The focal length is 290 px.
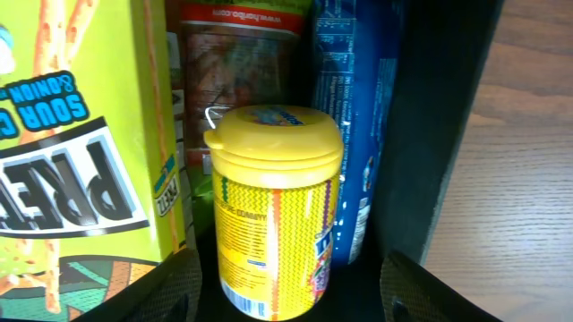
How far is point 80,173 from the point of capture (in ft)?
0.31

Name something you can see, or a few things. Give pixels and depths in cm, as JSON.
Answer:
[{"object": "yellow tub", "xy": [272, 206], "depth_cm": 10.6}]

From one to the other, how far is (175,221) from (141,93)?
5.3cm

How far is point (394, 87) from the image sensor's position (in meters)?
0.15

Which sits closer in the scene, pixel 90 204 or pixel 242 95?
pixel 90 204

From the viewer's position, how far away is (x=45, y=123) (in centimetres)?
8.9

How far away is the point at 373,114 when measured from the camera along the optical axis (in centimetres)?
14.3

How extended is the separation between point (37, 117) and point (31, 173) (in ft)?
0.07

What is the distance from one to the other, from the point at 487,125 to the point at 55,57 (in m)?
0.23

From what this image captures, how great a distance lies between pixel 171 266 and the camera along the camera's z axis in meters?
0.08

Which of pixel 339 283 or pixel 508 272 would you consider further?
pixel 508 272

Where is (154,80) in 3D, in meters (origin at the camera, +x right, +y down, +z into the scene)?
(-0.044, -0.027, 0.095)

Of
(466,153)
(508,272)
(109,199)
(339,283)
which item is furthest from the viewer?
(508,272)

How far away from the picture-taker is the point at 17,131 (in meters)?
0.09

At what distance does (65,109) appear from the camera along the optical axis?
3.47 inches

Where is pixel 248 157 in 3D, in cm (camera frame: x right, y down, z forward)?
(-1.4, -0.1, 10.2)

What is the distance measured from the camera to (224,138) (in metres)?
0.11

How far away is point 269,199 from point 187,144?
6.8 centimetres
